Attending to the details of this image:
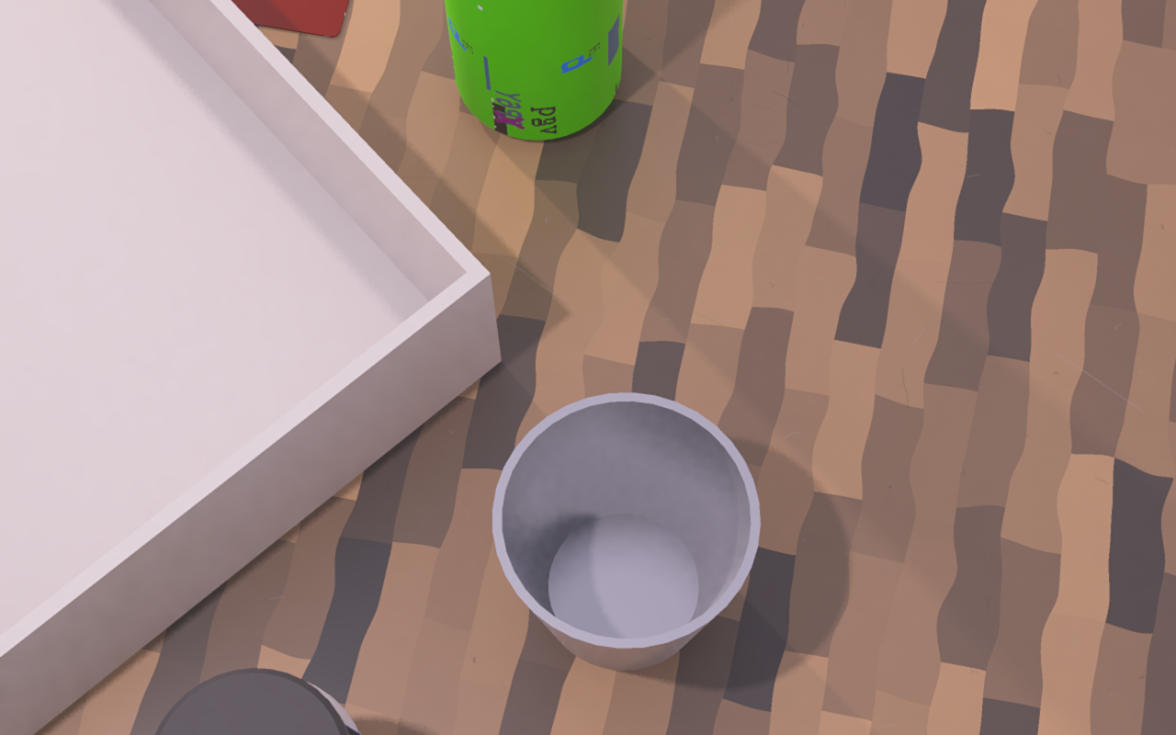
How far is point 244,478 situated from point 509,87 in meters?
0.181

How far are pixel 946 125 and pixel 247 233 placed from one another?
273 millimetres

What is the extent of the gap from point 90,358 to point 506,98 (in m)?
0.181

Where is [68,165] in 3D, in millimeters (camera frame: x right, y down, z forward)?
(-200, -78, 731)

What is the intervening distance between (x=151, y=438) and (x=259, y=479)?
8.2cm

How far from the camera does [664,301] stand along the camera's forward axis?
71.1 centimetres

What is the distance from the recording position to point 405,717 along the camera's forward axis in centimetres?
65.1

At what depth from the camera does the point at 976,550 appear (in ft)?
2.207

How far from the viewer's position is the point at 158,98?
74.3 centimetres

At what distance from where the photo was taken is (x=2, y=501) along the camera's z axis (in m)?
0.679

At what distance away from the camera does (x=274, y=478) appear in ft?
2.074

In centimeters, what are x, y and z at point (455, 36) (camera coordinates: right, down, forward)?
(-4.9, -12.1, 69.4)

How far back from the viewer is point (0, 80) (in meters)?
0.746

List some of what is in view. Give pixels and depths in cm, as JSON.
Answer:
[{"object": "cup", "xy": [626, 526], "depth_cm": 67.3}]

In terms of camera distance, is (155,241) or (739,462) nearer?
(739,462)

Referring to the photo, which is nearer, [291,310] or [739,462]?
[739,462]

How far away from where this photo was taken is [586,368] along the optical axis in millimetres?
701

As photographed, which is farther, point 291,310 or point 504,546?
point 291,310
